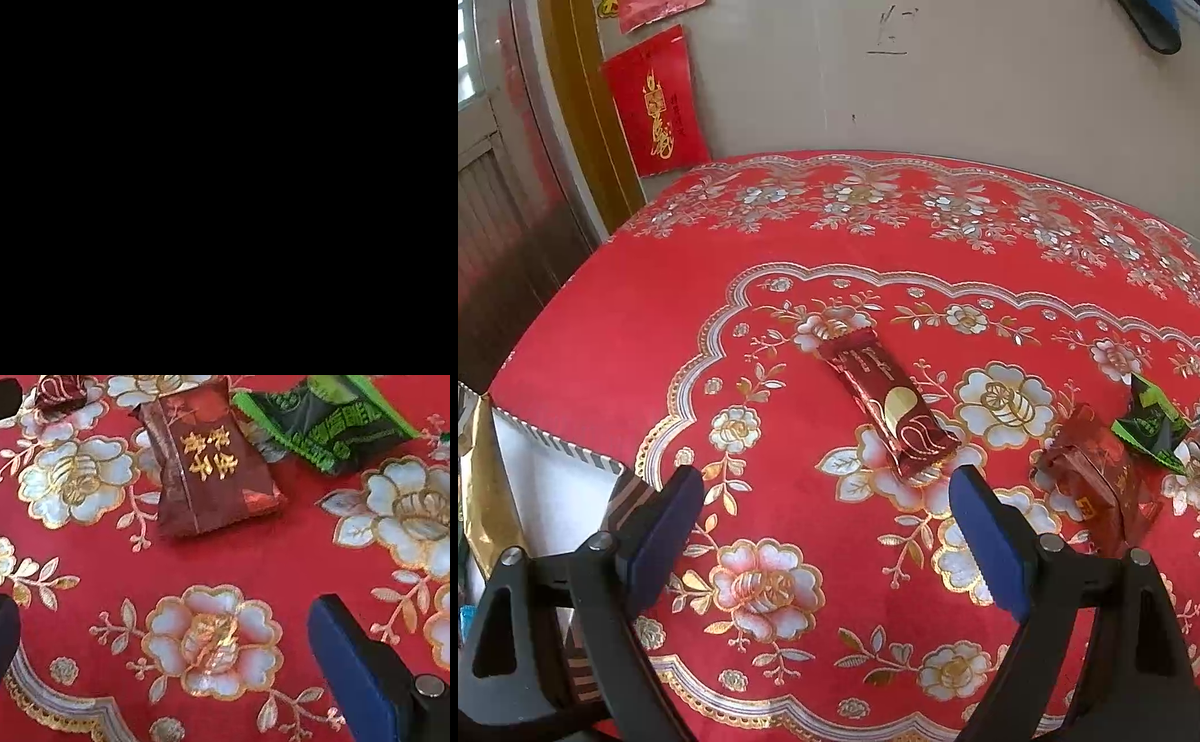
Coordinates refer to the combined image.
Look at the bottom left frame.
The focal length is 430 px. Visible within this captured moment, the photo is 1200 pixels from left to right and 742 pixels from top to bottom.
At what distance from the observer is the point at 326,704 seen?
0.141 m

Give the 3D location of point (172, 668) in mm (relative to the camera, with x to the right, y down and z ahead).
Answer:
(-18, 41, 152)

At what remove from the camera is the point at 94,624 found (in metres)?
0.163

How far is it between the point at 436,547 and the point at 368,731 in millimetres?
102

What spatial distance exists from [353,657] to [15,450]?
7.97 inches

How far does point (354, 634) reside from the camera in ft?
0.329

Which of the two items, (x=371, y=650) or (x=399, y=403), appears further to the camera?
(x=399, y=403)

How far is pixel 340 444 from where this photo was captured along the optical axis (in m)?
0.169

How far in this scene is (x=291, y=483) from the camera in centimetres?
18.1

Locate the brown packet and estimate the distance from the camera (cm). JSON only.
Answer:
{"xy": [210, 458], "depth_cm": 17.1}

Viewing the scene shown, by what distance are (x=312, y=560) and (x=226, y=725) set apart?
2.75 inches

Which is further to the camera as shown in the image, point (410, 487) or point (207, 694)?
point (410, 487)

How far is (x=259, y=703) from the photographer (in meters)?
0.144

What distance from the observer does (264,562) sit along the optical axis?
167mm

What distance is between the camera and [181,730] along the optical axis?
14.2 centimetres

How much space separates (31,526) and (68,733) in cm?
9.8

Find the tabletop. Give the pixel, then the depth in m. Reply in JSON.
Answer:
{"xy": [238, 707], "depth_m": 0.144}

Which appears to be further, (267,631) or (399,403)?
(399,403)

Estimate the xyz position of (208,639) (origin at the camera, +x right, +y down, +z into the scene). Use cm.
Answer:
(-0.6, 3.0, 15.6)
